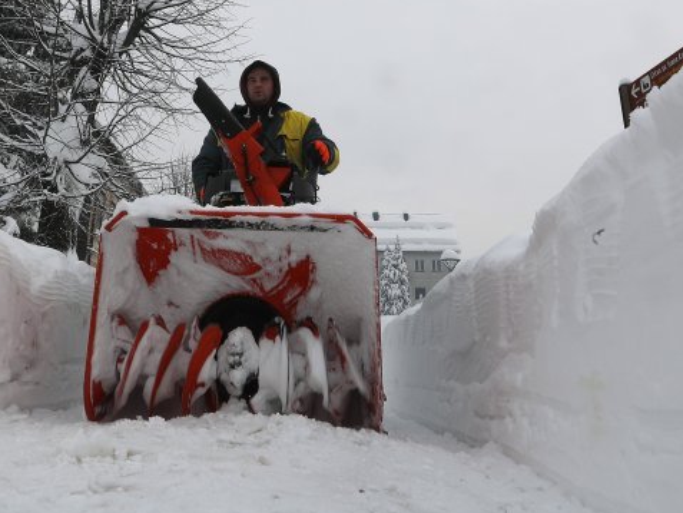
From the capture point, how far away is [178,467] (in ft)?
6.87

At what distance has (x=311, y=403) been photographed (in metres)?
3.47

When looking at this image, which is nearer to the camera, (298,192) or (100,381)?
(100,381)

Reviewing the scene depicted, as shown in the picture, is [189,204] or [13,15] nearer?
[189,204]

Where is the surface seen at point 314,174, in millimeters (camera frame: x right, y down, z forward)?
(-209, -612, 4604)

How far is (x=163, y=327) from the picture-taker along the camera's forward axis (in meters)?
3.74

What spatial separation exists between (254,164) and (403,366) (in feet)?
12.7

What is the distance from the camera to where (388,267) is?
4620 centimetres

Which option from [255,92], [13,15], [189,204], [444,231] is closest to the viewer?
[189,204]

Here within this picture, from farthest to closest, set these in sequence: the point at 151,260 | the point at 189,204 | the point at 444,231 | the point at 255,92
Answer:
the point at 444,231 > the point at 255,92 > the point at 151,260 > the point at 189,204

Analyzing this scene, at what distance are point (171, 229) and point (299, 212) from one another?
981 millimetres

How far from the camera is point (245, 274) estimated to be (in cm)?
392

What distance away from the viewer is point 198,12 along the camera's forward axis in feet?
37.8

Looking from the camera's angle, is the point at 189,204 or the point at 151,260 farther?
the point at 151,260

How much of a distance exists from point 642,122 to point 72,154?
9.35m

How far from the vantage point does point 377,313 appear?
366 centimetres

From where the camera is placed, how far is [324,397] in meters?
3.41

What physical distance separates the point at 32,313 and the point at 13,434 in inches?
53.1

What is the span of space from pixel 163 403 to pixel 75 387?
1.39m

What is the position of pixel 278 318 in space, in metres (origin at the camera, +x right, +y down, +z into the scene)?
(-0.39, 0.38, 3.82)

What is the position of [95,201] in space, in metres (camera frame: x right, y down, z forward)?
(-4.22, -0.93, 10.26)

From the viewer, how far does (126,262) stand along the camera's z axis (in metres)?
3.69

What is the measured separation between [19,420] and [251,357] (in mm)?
1284
